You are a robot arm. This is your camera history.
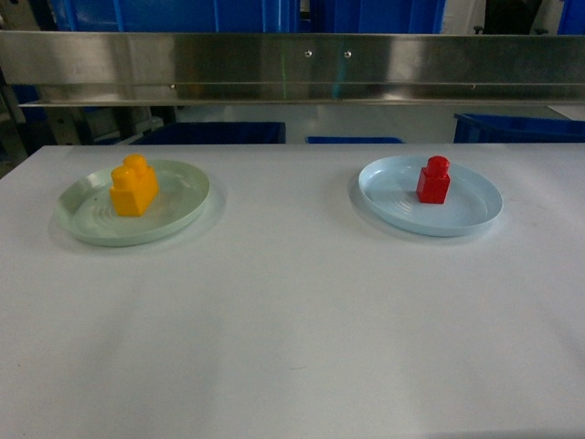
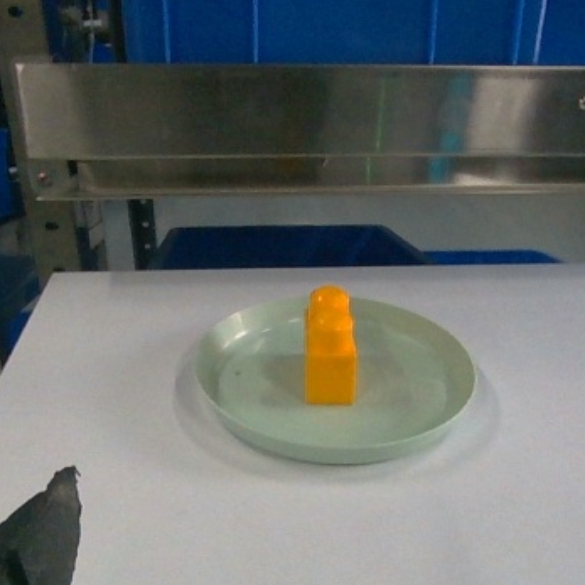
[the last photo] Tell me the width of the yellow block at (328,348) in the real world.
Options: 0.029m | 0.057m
0.029m
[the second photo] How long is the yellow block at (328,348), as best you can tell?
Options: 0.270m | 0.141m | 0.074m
0.074m
